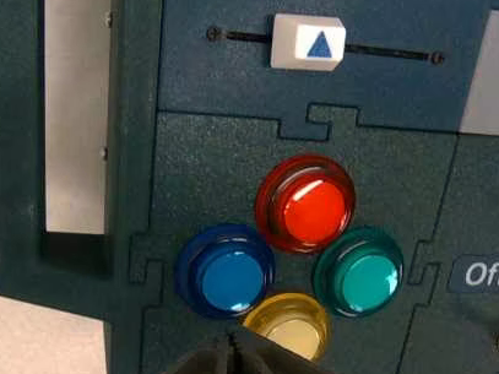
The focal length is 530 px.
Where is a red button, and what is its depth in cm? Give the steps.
Pixel: (303, 201)
Edges: (256, 203), (353, 203)
Span in the image = 353 - 256 = 97 px
Physical span ≈ 3.0 cm
Depth = focal length · physical span / span in the image = 530 · 3.0 / 97 = 16.4 cm
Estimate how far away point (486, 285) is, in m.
0.20
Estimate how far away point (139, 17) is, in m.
0.14
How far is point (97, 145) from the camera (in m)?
0.23
